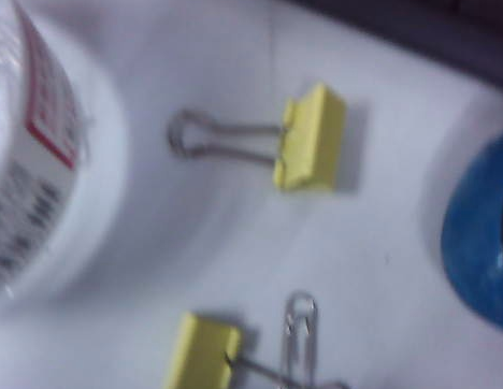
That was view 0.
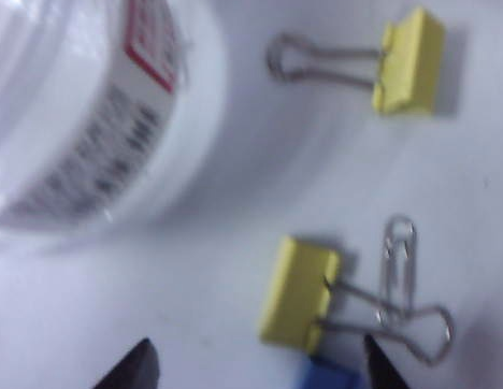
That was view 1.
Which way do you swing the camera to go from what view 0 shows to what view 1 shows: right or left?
left

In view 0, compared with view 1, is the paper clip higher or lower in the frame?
lower

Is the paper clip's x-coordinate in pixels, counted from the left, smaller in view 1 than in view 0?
no

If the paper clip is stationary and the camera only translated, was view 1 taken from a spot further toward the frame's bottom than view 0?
yes

